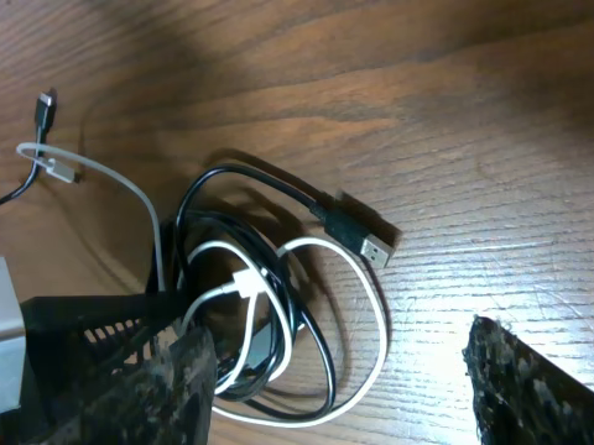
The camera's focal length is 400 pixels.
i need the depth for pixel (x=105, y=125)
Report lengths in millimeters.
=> 263
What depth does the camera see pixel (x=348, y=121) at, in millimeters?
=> 175
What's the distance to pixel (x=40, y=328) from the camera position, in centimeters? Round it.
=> 19
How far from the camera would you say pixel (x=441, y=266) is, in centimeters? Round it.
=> 17
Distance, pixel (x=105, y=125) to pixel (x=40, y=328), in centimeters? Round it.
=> 13
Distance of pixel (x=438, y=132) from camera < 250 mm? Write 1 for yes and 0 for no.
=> 1
